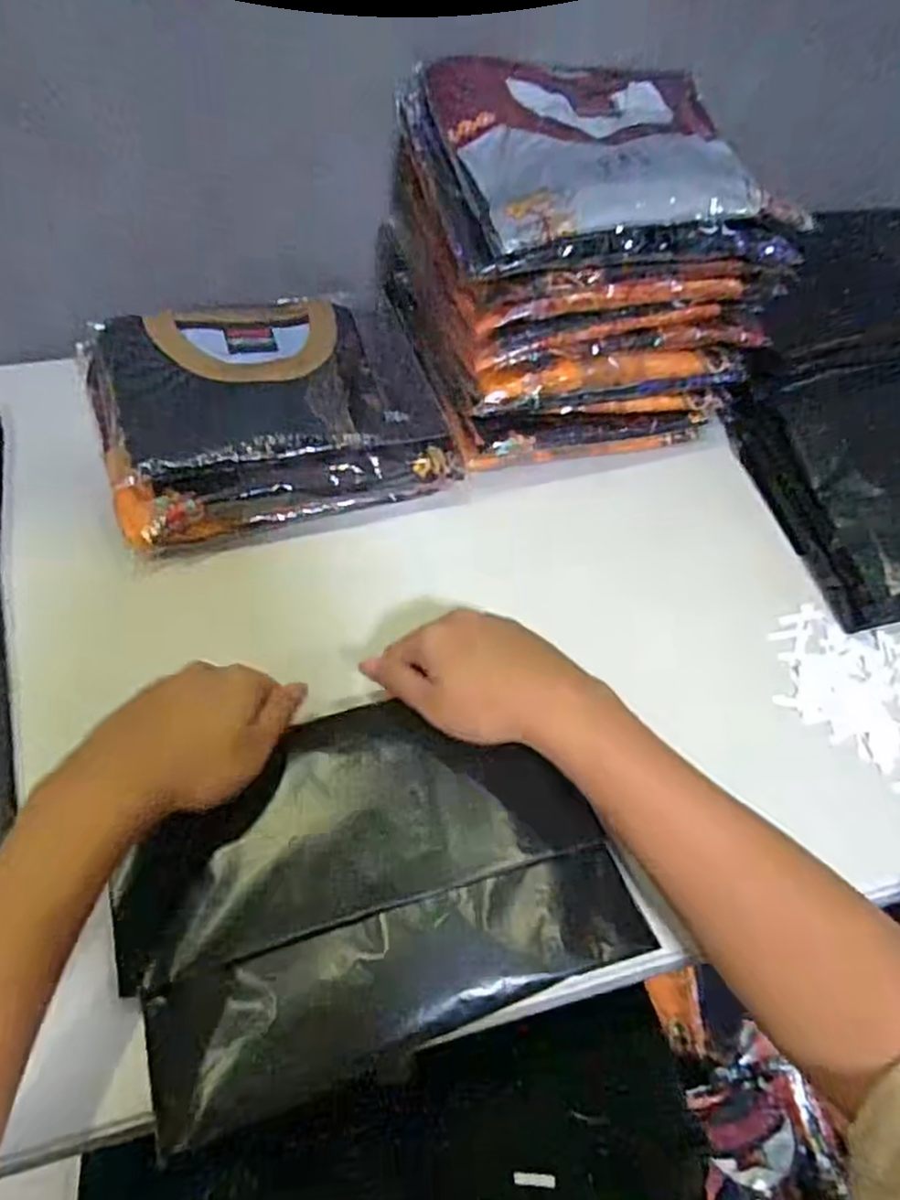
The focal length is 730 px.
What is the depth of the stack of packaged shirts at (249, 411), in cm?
58.8
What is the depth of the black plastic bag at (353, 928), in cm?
42.3
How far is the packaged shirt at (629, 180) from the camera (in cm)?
52.7
